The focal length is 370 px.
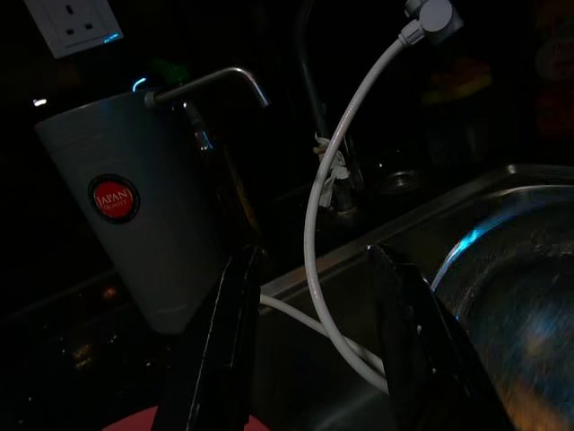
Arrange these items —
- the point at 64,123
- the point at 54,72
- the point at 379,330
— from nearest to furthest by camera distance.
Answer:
the point at 379,330
the point at 64,123
the point at 54,72

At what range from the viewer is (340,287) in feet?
1.443

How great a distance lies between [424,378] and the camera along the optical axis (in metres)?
0.066

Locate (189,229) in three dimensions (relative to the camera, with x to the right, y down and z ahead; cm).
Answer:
(-9.8, 1.6, 36.0)

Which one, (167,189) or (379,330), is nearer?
(379,330)

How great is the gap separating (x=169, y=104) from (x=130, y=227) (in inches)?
4.62

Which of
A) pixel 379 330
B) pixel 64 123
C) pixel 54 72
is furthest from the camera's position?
pixel 54 72

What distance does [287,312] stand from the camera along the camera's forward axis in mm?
408

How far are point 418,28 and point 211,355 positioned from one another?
14.20 inches

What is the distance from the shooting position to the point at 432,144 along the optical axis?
1.908 ft

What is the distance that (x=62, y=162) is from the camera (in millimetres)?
319

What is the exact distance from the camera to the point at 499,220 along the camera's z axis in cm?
16.6

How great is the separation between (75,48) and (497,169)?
58.5 centimetres

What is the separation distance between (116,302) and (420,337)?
0.490 meters

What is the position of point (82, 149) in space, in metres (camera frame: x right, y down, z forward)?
(-0.177, -0.055, 0.310)

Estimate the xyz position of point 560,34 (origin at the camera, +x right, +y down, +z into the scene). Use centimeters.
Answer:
(36.2, -23.7, 48.1)

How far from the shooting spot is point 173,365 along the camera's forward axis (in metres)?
0.065

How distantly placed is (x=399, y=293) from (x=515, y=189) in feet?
1.673

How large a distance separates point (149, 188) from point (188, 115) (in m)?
0.120

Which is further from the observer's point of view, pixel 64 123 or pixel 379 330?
pixel 64 123

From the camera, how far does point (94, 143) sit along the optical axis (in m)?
0.309

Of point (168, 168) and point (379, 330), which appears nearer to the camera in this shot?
point (379, 330)

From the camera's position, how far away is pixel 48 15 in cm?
39.4
